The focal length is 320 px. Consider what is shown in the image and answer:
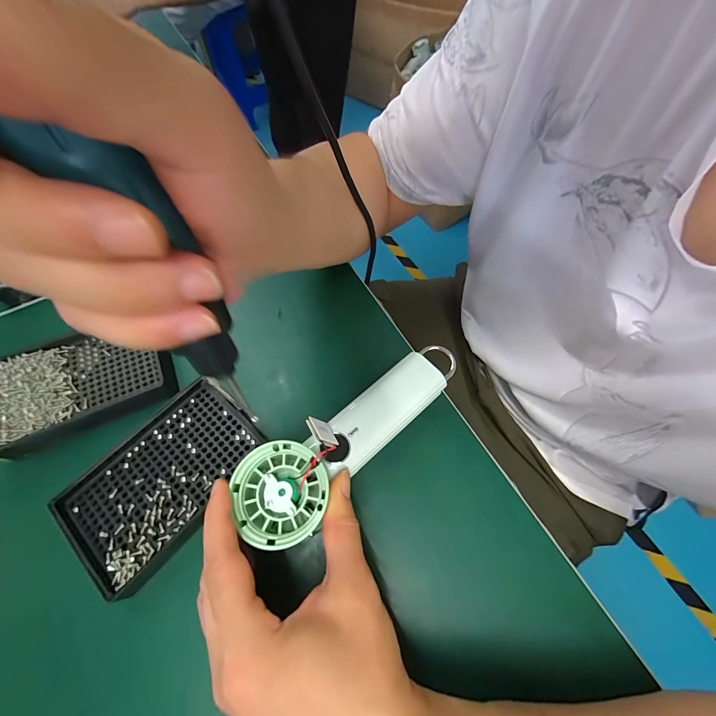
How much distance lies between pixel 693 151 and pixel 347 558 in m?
0.284

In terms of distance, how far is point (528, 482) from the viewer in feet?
1.256

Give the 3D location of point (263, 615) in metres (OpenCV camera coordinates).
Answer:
(-0.046, 0.125, 0.154)

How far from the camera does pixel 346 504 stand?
0.201 m

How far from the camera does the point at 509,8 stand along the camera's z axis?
18.8cm

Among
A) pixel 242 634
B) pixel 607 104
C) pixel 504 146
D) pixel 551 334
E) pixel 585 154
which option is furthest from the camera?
pixel 551 334

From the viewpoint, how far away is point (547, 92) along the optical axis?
0.205 meters

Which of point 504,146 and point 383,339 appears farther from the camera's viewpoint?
point 383,339

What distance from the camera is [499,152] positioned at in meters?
0.245

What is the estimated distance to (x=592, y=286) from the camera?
25.4 centimetres

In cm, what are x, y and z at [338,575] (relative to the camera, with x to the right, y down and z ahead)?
(-1.0, 11.6, 17.0)

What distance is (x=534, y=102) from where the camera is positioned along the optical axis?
21.2 centimetres

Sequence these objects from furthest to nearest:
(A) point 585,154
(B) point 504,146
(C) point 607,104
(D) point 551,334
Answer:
(D) point 551,334 > (B) point 504,146 > (A) point 585,154 > (C) point 607,104

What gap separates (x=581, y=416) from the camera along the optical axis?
0.311 m

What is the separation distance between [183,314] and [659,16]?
0.866ft

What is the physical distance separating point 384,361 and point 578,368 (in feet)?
0.584

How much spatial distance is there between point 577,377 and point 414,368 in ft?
0.532

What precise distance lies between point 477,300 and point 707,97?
0.238 meters

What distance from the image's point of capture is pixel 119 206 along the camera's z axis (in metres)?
0.080

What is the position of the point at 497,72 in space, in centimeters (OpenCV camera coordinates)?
(9.2, -18.8, 20.9)

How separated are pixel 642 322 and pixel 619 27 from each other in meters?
0.168

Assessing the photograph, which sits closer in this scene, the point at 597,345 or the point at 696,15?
the point at 696,15

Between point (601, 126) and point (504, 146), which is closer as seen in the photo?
point (601, 126)
